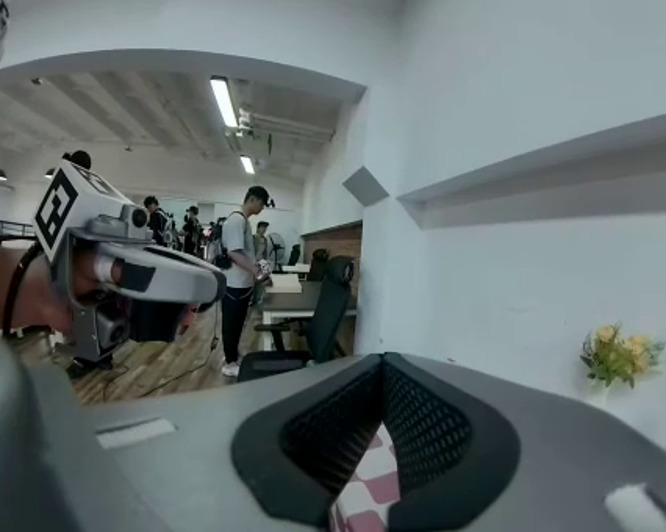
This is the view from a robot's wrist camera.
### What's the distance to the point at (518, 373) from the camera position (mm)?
581

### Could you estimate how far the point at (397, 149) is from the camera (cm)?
109.5

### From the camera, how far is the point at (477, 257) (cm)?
77.4

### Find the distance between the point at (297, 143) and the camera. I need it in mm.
4139

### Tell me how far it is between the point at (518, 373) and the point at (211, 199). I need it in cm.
604.4

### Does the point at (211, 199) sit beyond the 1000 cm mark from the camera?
No.

